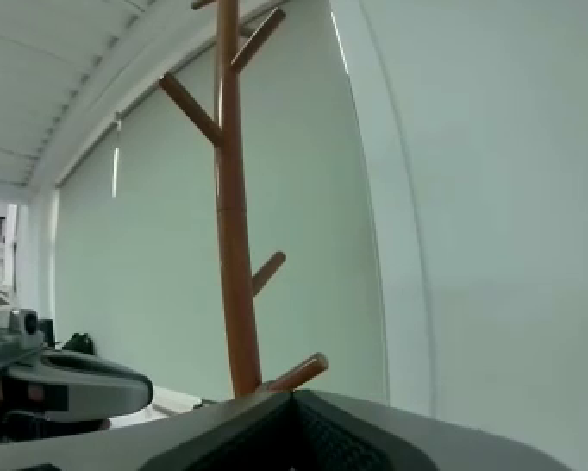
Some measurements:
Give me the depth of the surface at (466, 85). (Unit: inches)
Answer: It's about 19 inches away.
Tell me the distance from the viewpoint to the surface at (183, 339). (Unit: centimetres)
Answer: 111 centimetres from the camera.
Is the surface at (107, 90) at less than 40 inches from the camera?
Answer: no
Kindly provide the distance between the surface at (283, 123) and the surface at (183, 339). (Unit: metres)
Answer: Around 1.03 metres, point to point.
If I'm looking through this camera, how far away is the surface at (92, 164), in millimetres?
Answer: The depth is 1834 millimetres.
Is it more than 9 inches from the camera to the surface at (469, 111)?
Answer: yes
